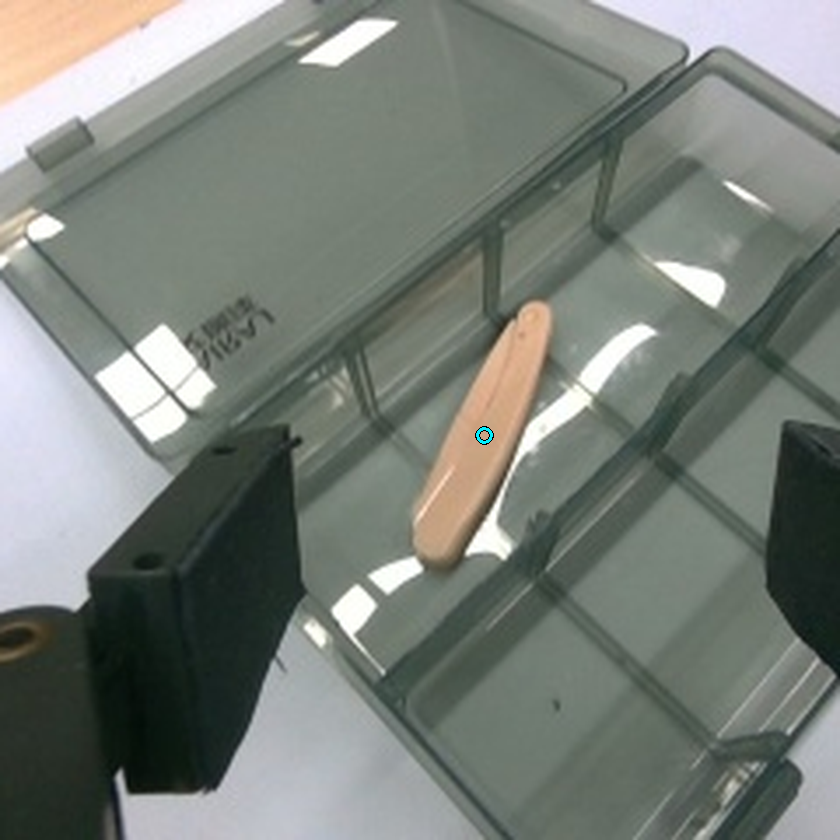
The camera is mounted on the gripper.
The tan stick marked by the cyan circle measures 1.8 cm across.
